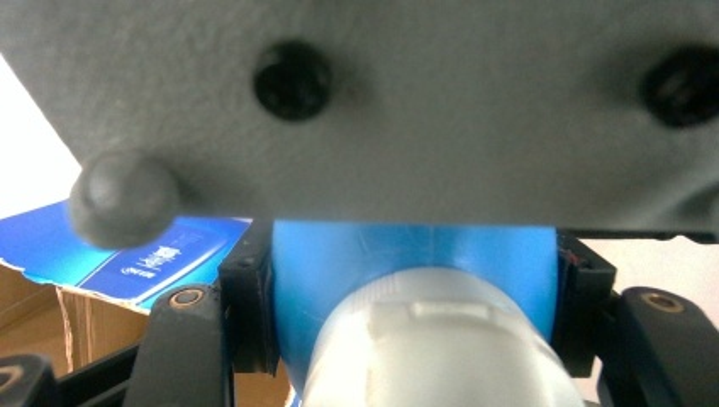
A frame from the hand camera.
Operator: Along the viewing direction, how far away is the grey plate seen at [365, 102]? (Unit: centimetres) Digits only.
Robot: 3.9
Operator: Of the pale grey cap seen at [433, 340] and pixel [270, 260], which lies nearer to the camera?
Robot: pale grey cap seen at [433, 340]
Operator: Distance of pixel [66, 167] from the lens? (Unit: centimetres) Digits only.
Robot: 37.3
